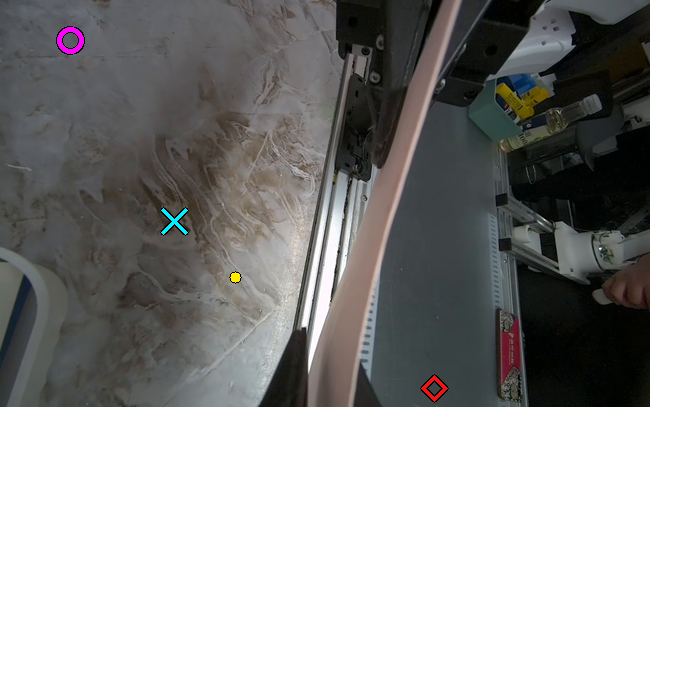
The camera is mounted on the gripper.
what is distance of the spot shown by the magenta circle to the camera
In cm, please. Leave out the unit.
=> 25.2
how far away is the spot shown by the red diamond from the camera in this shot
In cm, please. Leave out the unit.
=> 39.2
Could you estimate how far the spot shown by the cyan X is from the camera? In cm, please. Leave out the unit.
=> 26.2
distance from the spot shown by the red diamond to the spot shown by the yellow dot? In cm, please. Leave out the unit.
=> 38.3
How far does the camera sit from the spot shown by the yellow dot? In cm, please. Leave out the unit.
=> 28.1
